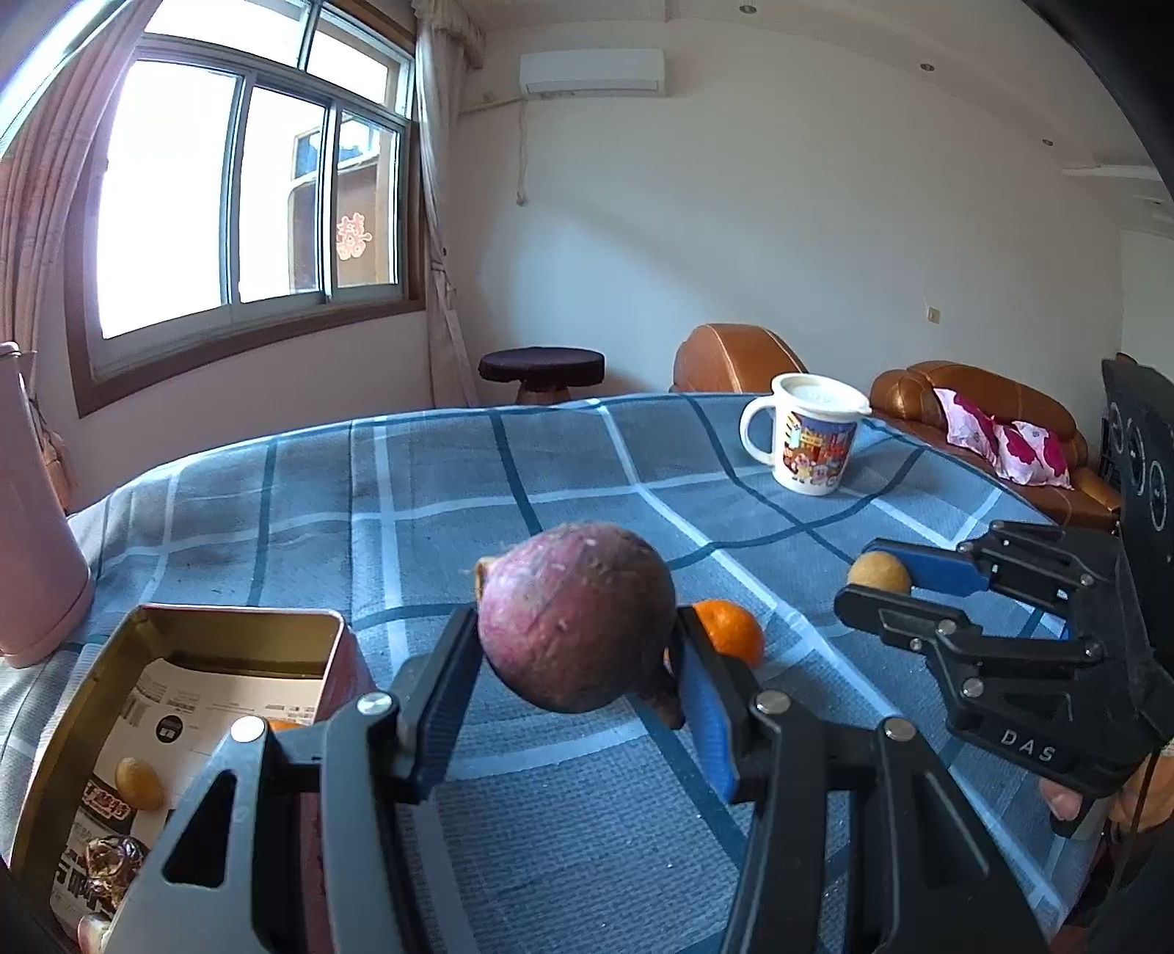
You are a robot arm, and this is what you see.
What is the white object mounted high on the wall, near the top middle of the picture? It's an air conditioner.
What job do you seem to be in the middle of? Picking up food items, probably to put in the tin.
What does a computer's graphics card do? It processes and produces the images that are shown on the screen.
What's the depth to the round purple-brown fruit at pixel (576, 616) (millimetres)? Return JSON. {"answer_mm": 89}
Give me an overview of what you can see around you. I'm looking across a table with a blue checked cloth in a bright room with a large window, brown leather seating and a wall-mounted air conditioner. My gripper is holding a round purple vegetable or fruit, and a second gripper on the right holds a small tan ball-shaped item. An open tin with a few small items, an orange fruit and a white mug with a colourful picture are also on the table.
